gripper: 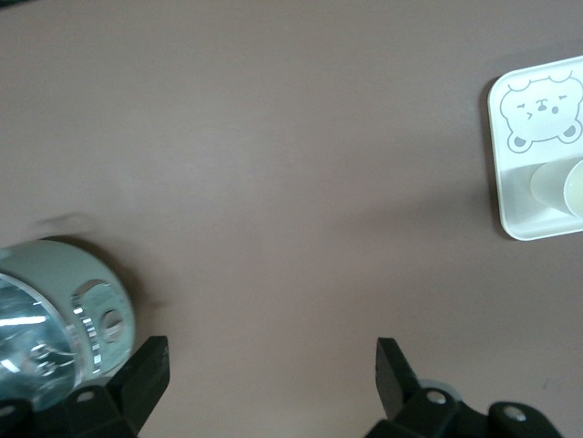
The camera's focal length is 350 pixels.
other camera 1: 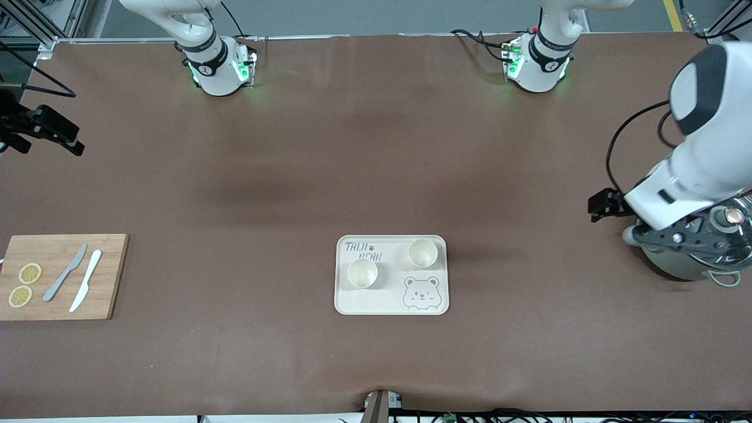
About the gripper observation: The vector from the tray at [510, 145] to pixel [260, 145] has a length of 33.3 cm.
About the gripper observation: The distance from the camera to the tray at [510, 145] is 46.3 cm.
